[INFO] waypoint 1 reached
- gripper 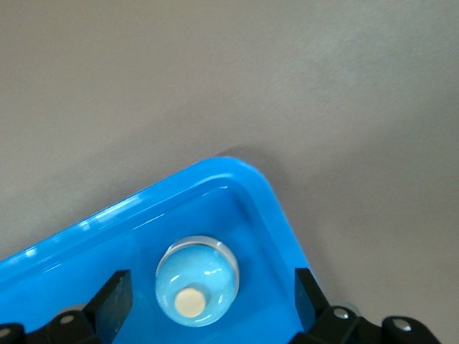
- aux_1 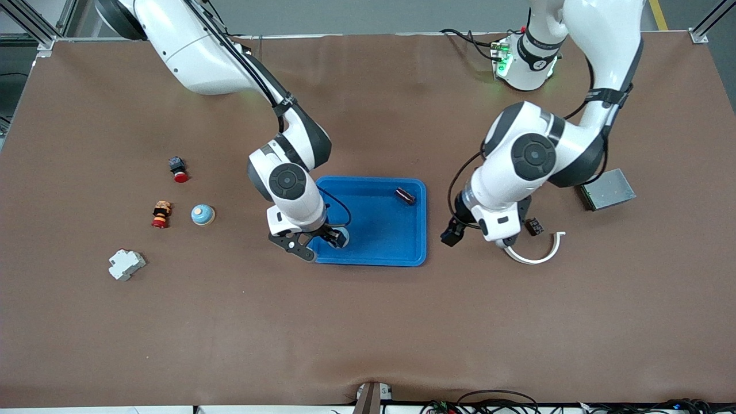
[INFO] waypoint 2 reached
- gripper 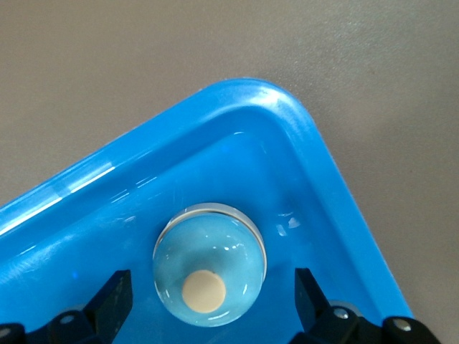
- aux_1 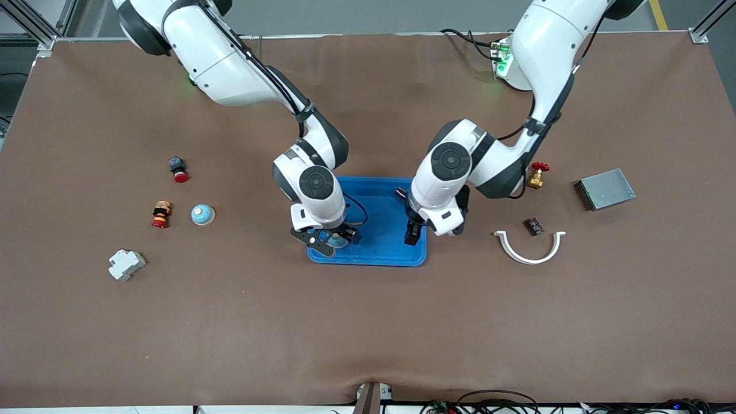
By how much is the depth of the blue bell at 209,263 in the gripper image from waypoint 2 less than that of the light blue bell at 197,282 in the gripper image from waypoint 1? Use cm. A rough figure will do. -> 6cm
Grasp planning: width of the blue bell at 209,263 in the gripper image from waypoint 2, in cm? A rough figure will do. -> 6cm
